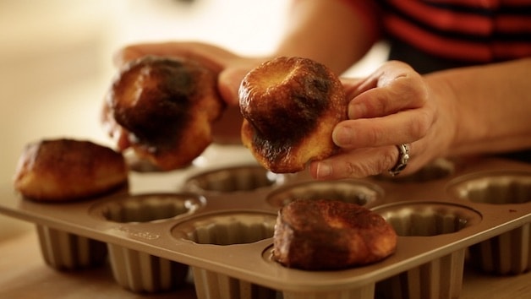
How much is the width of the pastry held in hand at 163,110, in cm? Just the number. 7.0
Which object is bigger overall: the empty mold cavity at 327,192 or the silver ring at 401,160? empty mold cavity
